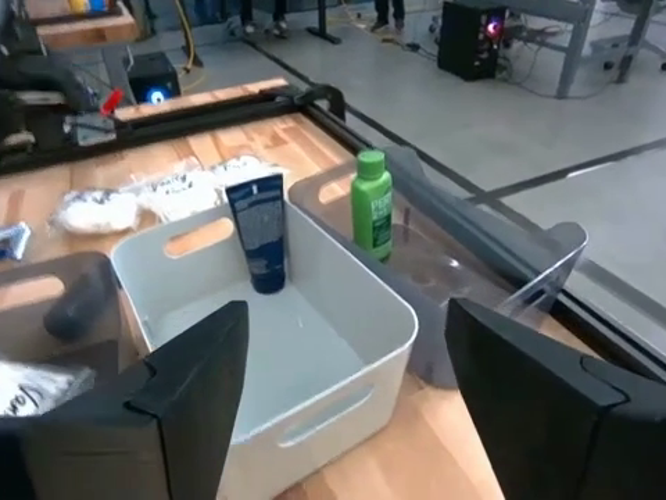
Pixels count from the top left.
Suppose the dark tube gets packed so it sits right over the green bottle located at (372, 204). In the photo, does the dark tube move left or right? right
When the gripper slides sideways to push the dark tube, which side of the gripper trails, right or left, from the camera's view? right
